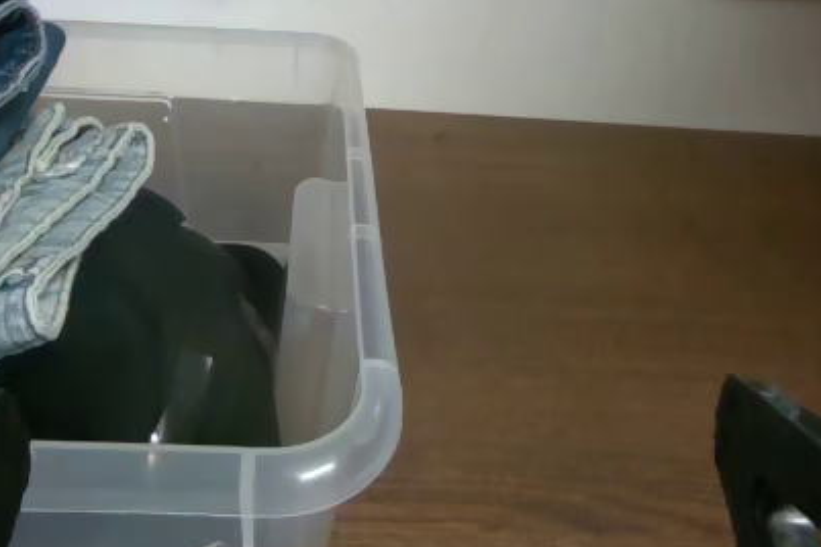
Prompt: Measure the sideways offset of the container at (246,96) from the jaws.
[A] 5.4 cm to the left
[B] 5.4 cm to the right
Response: [A] 5.4 cm to the left

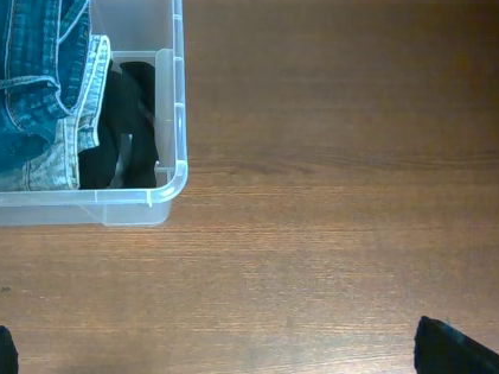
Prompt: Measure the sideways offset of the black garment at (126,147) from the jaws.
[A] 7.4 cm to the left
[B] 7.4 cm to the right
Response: [A] 7.4 cm to the left

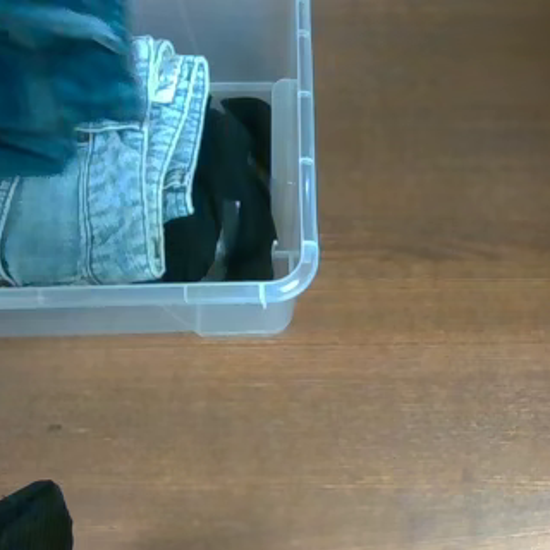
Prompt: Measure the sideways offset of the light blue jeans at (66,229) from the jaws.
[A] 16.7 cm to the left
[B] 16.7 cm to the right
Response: [A] 16.7 cm to the left

